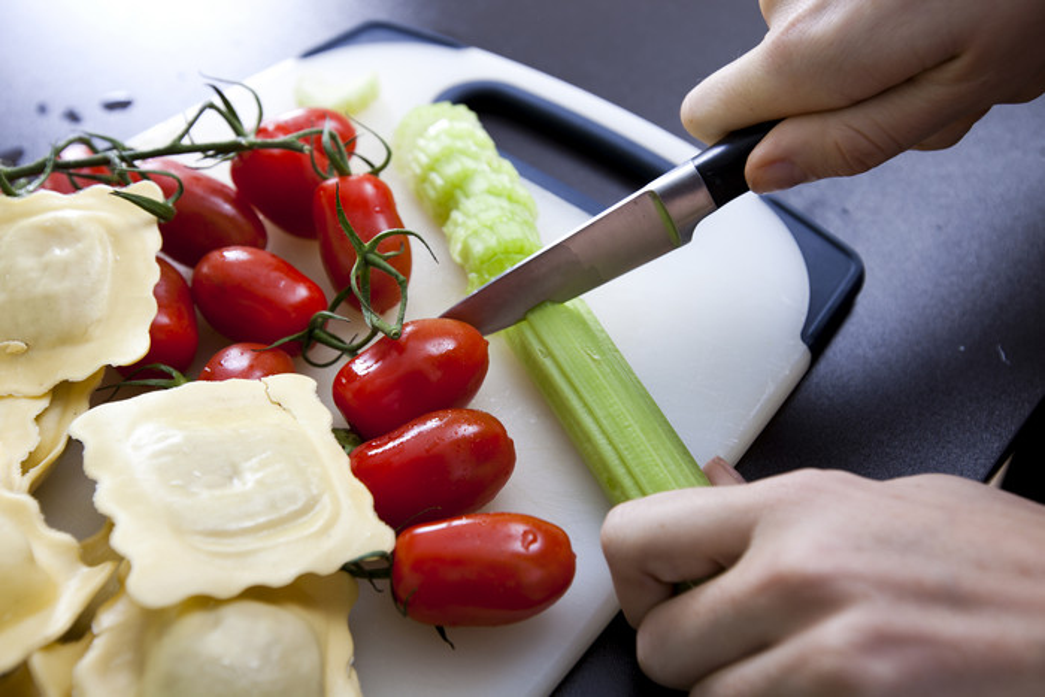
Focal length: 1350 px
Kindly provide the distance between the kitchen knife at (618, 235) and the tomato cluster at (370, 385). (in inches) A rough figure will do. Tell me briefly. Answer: It comes to 3 inches.
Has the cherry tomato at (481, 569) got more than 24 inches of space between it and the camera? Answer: no
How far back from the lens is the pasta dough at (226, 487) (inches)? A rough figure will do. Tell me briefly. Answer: Approximately 12 inches.
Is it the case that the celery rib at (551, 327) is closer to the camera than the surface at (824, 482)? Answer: no
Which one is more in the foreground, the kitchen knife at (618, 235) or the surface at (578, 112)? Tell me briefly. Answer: The kitchen knife at (618, 235), it seems.
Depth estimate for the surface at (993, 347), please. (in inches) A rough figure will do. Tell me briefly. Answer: Estimated at 15 inches.
